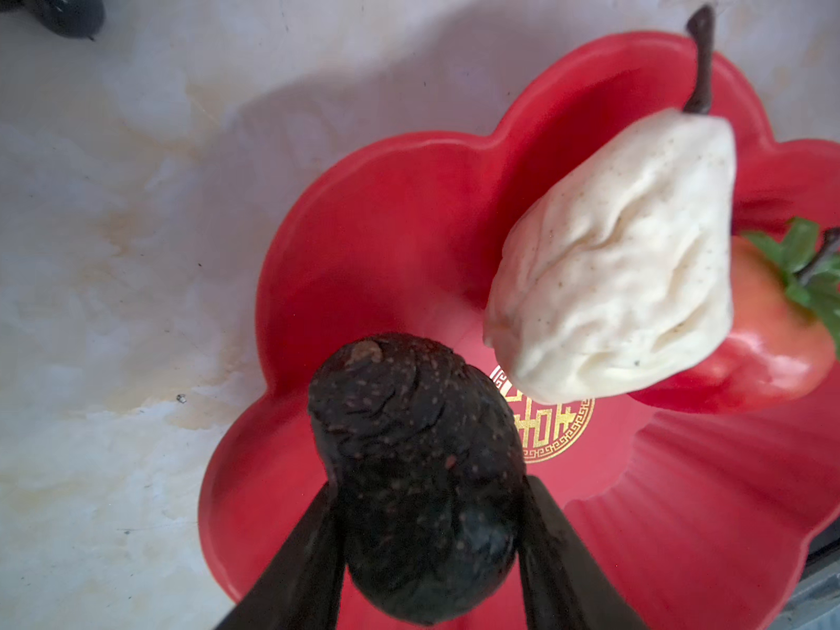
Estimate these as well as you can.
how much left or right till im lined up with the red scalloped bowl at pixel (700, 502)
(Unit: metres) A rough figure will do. Laterally, the red scalloped bowl at pixel (700, 502) lies away from the gripper tips by 0.14 metres to the right.
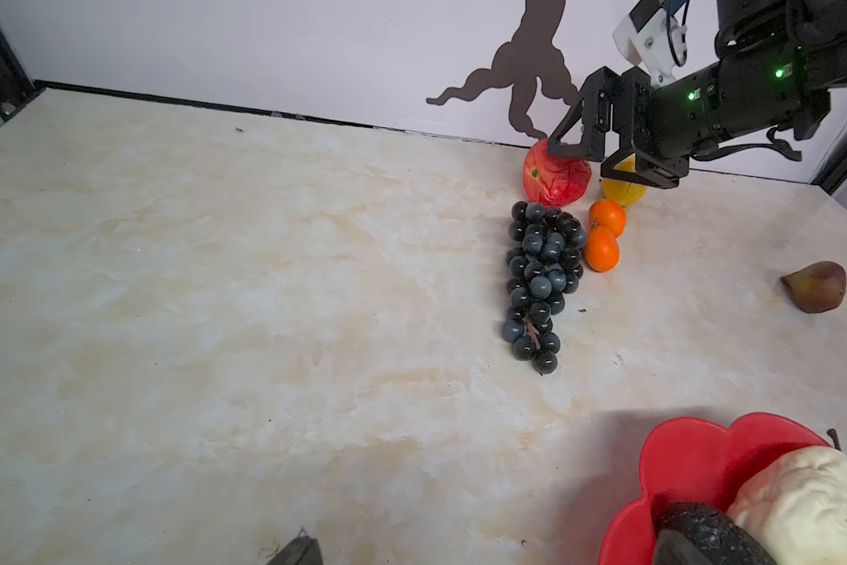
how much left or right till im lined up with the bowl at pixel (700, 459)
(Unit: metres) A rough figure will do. Laterally, the bowl at pixel (700, 459) lies away from the gripper tips by 0.15 metres to the right.
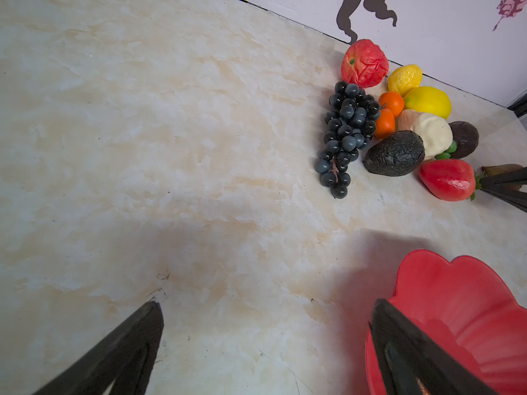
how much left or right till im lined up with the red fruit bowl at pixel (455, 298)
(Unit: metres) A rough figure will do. Laterally, the red fruit bowl at pixel (455, 298) lies away from the gripper tips by 0.22 metres to the right.
